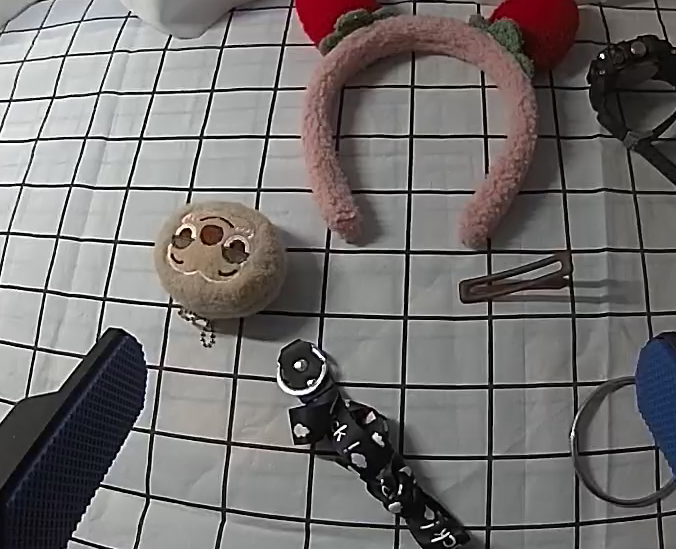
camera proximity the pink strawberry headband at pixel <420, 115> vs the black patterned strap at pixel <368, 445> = The black patterned strap
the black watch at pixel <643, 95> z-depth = 36.4 cm
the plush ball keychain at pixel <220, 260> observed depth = 32.7 cm
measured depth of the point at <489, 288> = 33.8 cm
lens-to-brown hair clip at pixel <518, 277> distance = 33.8 cm
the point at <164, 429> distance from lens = 34.1 cm
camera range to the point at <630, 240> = 33.4 cm
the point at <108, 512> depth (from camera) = 32.7 cm
